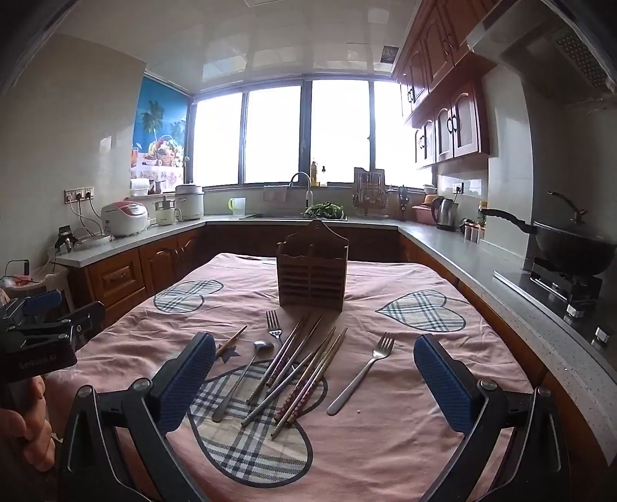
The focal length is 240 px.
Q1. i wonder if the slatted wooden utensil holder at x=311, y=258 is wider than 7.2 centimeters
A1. Yes.

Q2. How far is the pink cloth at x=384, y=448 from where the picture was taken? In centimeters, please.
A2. 18.8

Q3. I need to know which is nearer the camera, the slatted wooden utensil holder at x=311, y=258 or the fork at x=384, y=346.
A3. fork

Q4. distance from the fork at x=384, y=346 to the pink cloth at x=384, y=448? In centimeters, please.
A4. 19.9

